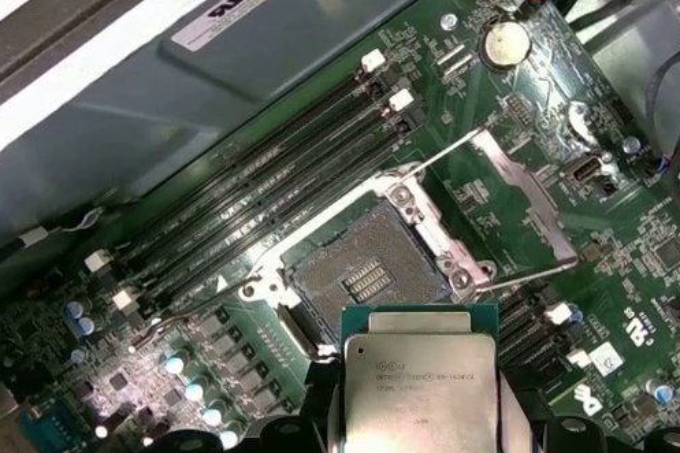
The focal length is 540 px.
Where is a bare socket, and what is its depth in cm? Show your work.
Location: (363, 277)
Endpoints: (321, 316), (418, 244)
Size in the image = sqrt((418 - 321)^2 + (316 - 244)^2) = 121 px
Actual size: about 5.5 cm
Distance = focal length * actual size / size in the image = 540 * 5.5 / 121 = 24.5 cm
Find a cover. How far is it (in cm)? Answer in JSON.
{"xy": [528, 195], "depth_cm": 24.8}
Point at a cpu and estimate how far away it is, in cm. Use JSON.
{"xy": [419, 403], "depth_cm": 14.5}
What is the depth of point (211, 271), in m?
0.247
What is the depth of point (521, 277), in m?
0.245
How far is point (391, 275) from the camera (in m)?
0.246
